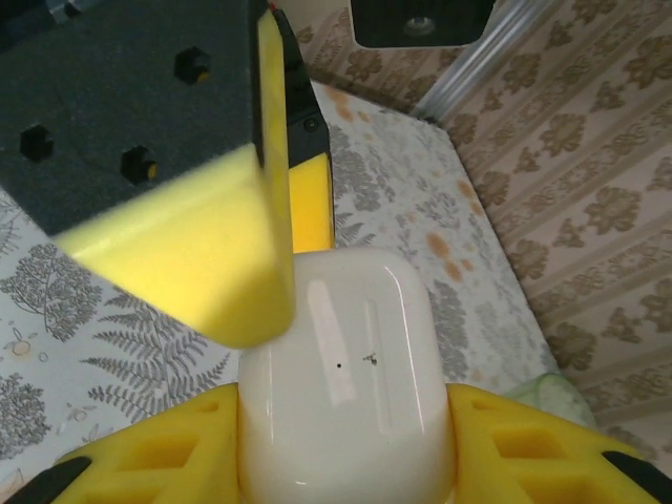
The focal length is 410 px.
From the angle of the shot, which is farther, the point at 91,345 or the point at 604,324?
the point at 604,324

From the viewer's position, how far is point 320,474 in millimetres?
76

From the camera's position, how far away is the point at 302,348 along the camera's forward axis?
0.278ft

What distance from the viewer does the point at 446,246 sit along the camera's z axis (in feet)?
1.895

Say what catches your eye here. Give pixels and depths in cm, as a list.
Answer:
- white charging case (347, 368): 8.2 cm

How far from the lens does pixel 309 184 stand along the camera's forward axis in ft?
0.479

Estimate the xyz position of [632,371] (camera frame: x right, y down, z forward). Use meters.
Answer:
(0.370, 0.151, 0.511)

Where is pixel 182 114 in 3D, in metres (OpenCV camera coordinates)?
(-0.024, -0.021, 0.062)

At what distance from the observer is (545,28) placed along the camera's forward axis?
0.655 metres

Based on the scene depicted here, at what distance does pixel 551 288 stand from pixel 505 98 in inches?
13.26

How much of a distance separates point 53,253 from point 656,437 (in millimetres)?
656

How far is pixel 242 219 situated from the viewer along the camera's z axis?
0.063 metres

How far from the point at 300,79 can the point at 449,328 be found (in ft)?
1.328

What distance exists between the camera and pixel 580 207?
58.5cm

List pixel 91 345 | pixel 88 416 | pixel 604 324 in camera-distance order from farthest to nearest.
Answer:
pixel 604 324 → pixel 91 345 → pixel 88 416

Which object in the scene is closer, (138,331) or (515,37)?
(138,331)

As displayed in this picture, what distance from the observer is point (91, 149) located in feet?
0.201

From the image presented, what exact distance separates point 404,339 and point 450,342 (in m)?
0.420
